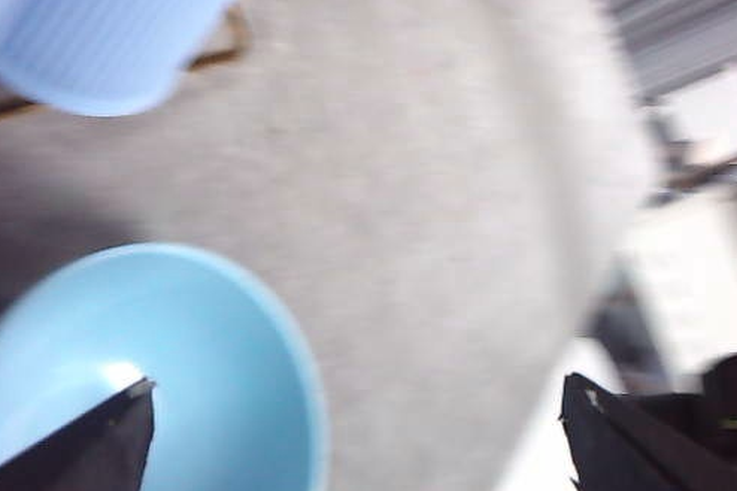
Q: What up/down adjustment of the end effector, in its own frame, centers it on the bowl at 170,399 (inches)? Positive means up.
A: -2.7
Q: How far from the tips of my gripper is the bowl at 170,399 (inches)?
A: 5.6
